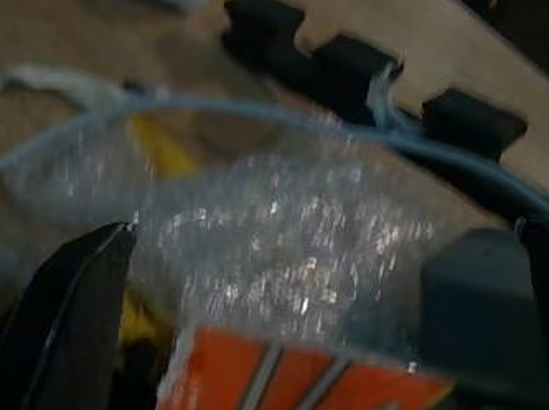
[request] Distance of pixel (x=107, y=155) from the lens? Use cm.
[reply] The distance from the camera to pixel (x=107, y=155) is 21.0cm.
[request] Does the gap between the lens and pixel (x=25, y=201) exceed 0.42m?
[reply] no
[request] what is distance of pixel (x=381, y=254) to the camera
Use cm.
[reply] Pixel (x=381, y=254) appears at a camera distance of 18.3cm.
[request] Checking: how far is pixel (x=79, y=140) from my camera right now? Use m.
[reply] The estimated depth of pixel (x=79, y=140) from the camera is 0.212m.
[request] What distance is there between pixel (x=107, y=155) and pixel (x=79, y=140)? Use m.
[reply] Measured in 3D, the distance from pixel (x=107, y=155) to pixel (x=79, y=140) is 0.011m.
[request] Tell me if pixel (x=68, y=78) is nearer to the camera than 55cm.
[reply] yes
